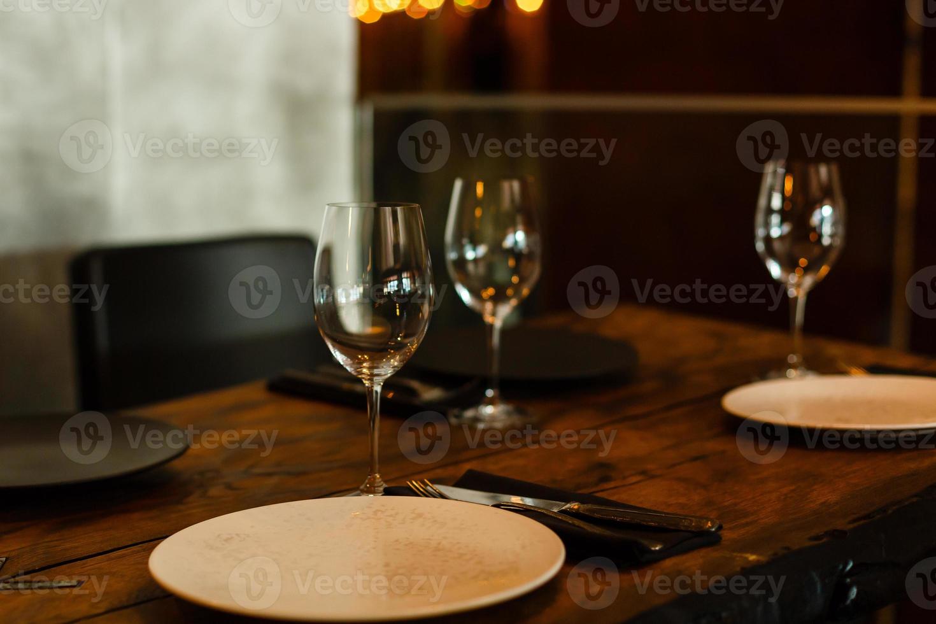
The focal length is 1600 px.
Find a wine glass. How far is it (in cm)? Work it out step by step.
Position in the image: (372, 297)
Endpoints: (372, 202), (372, 494)
Size in the image = 494 - 202 = 292 px
True size ~ 20.9 cm
Depth = focal length * true size / size in the image = 1600 * 20.9 / 292 = 114.5 cm
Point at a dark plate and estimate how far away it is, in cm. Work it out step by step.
Position in the image: (526, 354)
Endpoints: (416, 353), (637, 358)
Size in the image = sqrt((637 - 416)**2 + (358 - 353)**2) = 221 px
True size ~ 23.7 cm
Depth = focal length * true size / size in the image = 1600 * 23.7 / 221 = 171.6 cm
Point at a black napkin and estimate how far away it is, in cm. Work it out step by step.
Position in the image: (581, 537)
Endpoints: (388, 489), (716, 542)
Size in the image = sqrt((716 - 388)**2 + (542 - 489)**2) = 332 px
True size ~ 23.0 cm
Depth = focal length * true size / size in the image = 1600 * 23.0 / 332 = 110.8 cm
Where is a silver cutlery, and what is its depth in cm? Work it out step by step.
Position in the image: (584, 508)
Endpoints: (410, 486), (719, 528)
Size in the image = sqrt((719 - 410)**2 + (528 - 486)**2) = 312 px
True size ~ 22.2 cm
Depth = focal length * true size / size in the image = 1600 * 22.2 / 312 = 113.8 cm
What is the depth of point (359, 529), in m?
1.108
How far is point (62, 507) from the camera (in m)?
1.228
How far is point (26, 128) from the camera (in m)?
2.564
